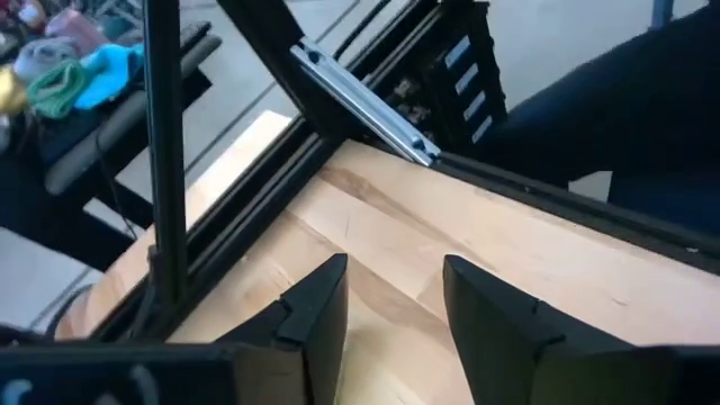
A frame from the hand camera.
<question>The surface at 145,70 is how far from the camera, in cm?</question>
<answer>25.3 centimeters</answer>
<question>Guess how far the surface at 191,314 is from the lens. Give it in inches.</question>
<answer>13.0 inches</answer>
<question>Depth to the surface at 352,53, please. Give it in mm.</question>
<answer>439 millimeters</answer>
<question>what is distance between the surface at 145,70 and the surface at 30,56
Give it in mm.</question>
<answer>508 millimeters</answer>
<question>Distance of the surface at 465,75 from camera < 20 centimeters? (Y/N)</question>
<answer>N</answer>
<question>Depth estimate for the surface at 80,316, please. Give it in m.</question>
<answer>0.403 meters</answer>
